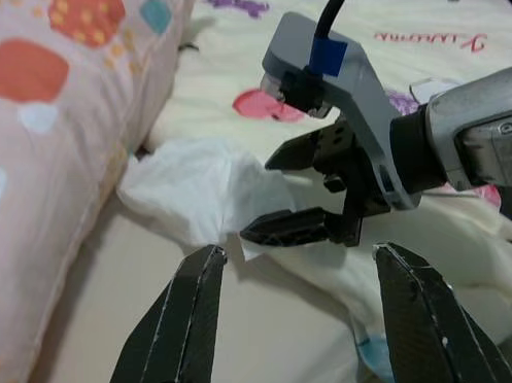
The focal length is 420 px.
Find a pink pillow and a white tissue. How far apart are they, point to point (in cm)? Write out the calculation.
Pink pillow: at (55, 62), depth ≈ 29.1 cm
White tissue: at (204, 187), depth ≈ 32.7 cm
Difference across the image ≈ 13.1 cm
Depth difference = 32.7 - 29.1 = 3.6 cm
Total distance = √(difference across the image² + depth difference²) = √(13.1² + 3.6²) = 13.6 cm
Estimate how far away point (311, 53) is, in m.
0.204
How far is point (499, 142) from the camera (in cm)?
21.1
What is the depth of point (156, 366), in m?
0.068
